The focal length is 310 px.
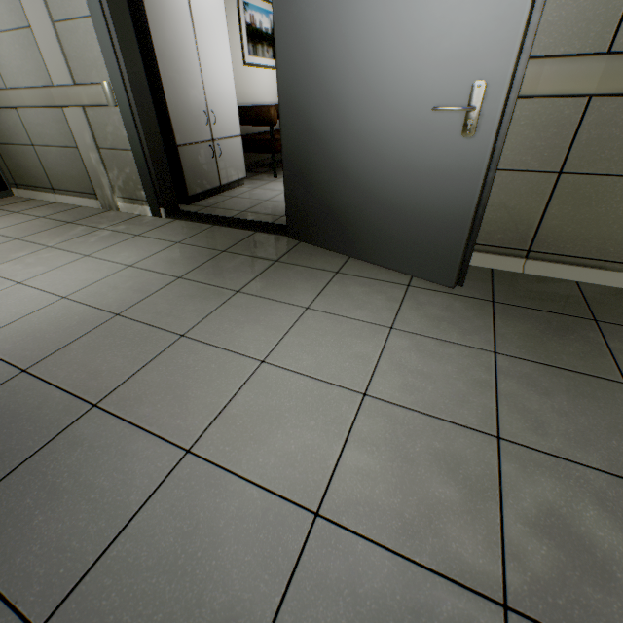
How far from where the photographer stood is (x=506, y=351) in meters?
1.51

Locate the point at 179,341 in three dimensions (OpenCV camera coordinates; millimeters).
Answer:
(-688, 155, 1624)

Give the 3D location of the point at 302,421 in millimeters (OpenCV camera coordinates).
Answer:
(-36, 426, 1202)

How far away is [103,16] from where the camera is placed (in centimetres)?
246

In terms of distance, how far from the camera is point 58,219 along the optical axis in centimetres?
339

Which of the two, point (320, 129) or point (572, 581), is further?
point (320, 129)

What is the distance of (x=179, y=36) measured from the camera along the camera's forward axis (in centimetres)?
313

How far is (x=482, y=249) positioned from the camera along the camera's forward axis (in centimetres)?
222

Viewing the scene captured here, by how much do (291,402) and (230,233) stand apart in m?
2.11

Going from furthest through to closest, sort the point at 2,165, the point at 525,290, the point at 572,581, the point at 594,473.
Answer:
the point at 2,165
the point at 525,290
the point at 594,473
the point at 572,581

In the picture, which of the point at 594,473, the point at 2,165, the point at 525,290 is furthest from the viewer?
the point at 2,165

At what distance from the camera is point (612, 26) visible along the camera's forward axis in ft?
4.85

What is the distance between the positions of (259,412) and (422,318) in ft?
3.40

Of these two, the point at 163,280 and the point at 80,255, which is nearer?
the point at 163,280

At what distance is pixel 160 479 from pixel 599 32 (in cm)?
272

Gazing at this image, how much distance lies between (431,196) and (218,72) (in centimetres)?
339

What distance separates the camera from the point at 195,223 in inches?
126

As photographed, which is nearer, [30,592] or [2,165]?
[30,592]

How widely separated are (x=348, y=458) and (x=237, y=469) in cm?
38

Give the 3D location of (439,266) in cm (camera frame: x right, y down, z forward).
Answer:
(80, -28, 194)

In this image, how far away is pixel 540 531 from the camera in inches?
34.8

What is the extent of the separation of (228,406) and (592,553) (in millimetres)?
1209

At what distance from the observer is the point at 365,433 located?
116cm
